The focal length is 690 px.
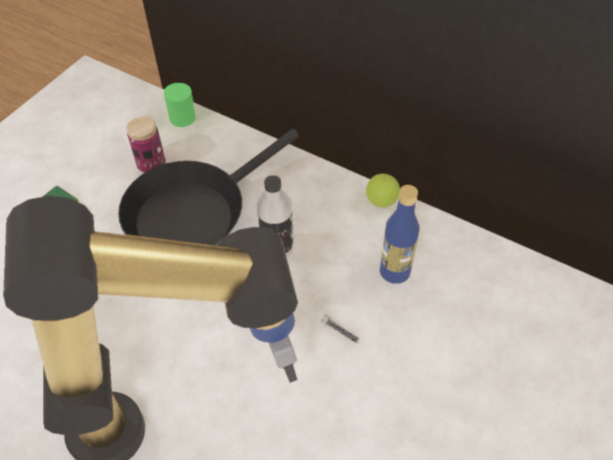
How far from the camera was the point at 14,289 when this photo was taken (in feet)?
2.266

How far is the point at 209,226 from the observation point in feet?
4.484

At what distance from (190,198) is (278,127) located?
542mm

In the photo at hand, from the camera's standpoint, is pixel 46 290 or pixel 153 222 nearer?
pixel 46 290

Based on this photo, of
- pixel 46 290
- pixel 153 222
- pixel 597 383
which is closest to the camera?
pixel 46 290

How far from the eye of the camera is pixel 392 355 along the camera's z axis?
119.7cm

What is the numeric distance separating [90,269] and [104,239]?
0.163 ft

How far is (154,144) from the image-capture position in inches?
55.06

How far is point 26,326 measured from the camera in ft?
4.064

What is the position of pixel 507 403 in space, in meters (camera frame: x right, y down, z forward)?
(0.338, 0.291, 1.141)

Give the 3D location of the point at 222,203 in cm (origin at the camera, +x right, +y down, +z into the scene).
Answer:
(-17.0, -5.4, 140.3)

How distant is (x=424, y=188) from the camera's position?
1.737 meters

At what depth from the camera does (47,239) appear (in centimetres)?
70.4

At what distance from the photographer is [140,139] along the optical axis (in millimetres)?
1376

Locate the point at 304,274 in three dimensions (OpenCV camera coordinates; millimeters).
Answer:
(-4, 84, 1301)

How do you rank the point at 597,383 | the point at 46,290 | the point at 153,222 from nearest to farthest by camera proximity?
the point at 46,290 < the point at 597,383 < the point at 153,222

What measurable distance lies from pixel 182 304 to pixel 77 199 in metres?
0.315

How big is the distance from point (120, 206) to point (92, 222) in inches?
23.40

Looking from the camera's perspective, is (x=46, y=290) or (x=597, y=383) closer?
(x=46, y=290)

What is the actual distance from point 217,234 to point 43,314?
63.4 centimetres

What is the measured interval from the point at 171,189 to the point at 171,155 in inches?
3.92

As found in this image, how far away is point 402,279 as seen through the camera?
4.187 feet
